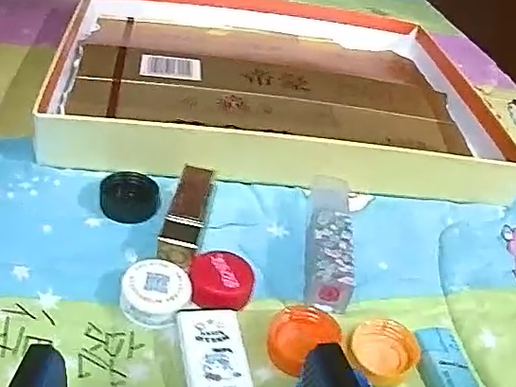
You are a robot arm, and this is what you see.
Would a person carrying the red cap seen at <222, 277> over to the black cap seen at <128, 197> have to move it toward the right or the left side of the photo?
left
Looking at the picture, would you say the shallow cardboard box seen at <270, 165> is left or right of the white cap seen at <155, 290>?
right
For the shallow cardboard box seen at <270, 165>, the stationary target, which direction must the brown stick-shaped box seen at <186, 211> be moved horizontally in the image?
right
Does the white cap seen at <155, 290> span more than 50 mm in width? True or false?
false
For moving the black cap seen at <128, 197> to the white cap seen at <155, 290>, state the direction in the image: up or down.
down
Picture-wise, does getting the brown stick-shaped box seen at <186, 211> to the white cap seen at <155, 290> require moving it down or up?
down
